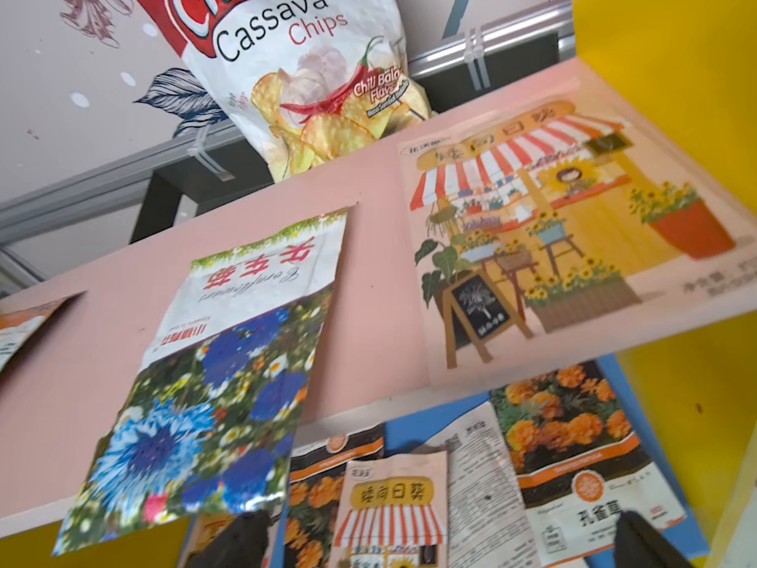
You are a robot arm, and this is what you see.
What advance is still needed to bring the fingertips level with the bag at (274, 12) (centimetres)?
approx. 26.9cm
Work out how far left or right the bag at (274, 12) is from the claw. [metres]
left by 0.112m
